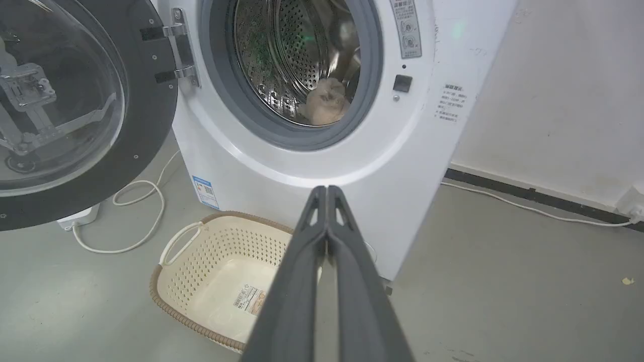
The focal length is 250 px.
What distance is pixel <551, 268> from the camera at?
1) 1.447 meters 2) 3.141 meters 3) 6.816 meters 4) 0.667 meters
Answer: 4
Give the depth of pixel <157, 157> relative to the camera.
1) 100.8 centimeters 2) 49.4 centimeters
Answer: 1
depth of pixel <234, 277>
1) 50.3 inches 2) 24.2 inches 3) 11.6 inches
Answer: 2
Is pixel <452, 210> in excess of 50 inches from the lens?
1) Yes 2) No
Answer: 2
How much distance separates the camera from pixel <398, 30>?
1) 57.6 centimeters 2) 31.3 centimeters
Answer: 2
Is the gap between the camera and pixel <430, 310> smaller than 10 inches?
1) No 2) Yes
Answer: 1
